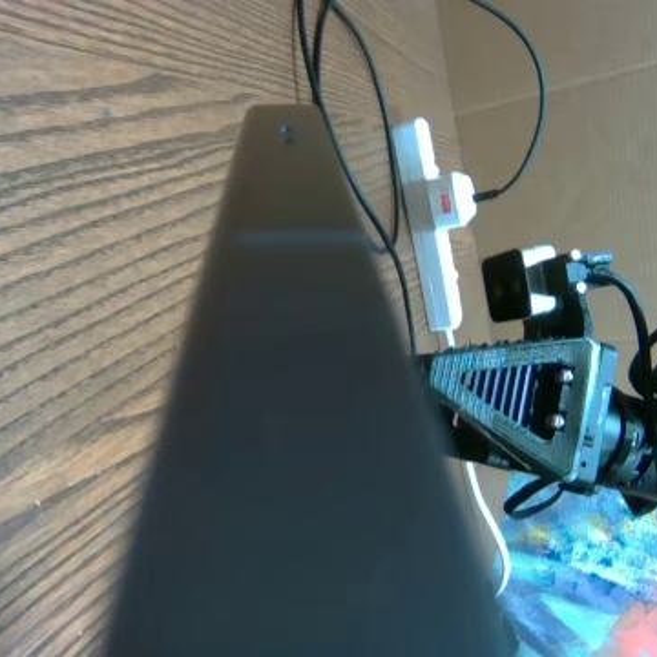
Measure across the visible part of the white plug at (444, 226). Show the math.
Real span: about 5.2 cm
Edge pixels: (413, 233), (468, 222)
Span in pixels = sqrt((468 - 413)^2 + (233 - 222)^2) = 56 px
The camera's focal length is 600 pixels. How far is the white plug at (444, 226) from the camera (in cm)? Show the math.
Distance = focal length * real span / span in pixels = 600 * 5.2 / 56 = 55.7 cm
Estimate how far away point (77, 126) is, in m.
0.198
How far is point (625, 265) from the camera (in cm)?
86.2
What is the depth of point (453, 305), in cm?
59.9
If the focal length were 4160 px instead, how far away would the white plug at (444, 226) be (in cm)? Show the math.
Distance = focal length * real span / span in pixels = 4160 * 5.2 / 56 = 386.3 cm
